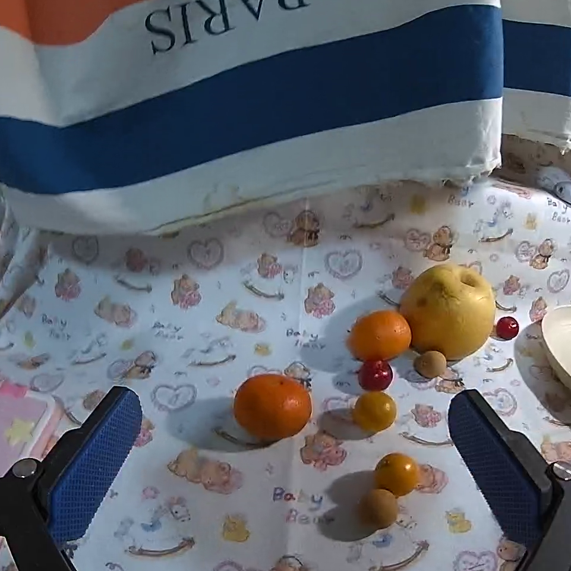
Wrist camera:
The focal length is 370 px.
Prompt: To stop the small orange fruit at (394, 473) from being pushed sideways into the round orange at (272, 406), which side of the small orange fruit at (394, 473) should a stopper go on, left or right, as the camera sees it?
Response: left

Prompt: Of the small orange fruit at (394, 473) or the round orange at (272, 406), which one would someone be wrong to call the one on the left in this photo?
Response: the small orange fruit

